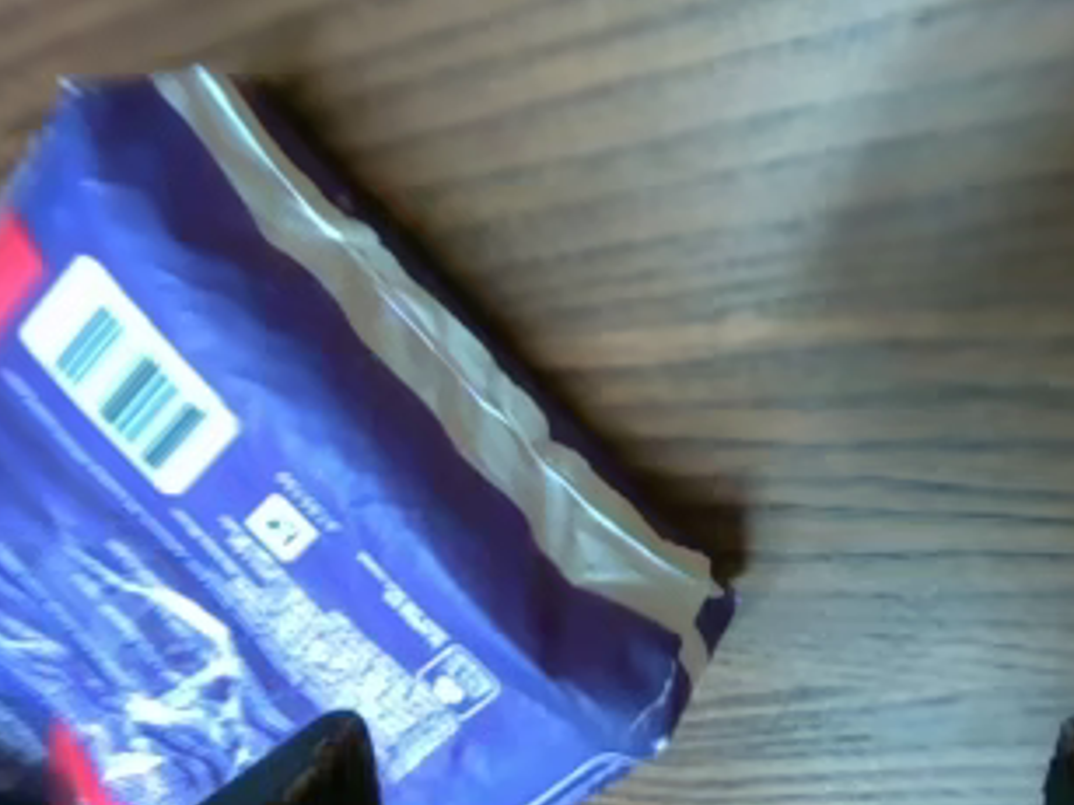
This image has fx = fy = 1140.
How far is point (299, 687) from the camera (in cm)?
17.0
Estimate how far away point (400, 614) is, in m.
0.163
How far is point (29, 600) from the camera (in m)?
0.177
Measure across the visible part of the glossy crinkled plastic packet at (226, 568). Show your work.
Actual span ≈ 10.4 cm
Edge pixels: (41, 773), (457, 315)
Span in pixels = √((457 − 41)² + (773 − 315)²) = 619 px
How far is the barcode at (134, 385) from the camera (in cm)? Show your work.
Actual span ≈ 3.2 cm
Edge pixels: (50, 292), (204, 464)
Span in pixels = √((204 − 50)² + (464 − 292)²) = 231 px
Distance = focal length × actual span ÷ span in pixels = 1140 × 3.2 ÷ 231 = 15.8 cm
